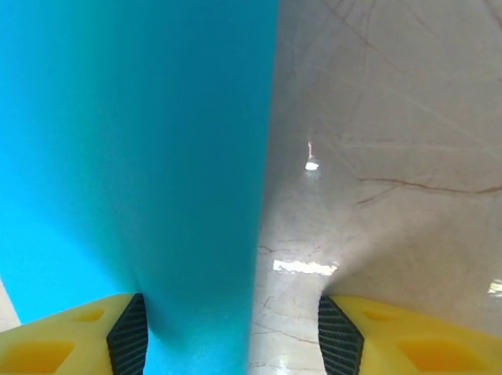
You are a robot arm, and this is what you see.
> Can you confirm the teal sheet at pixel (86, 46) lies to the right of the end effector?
No
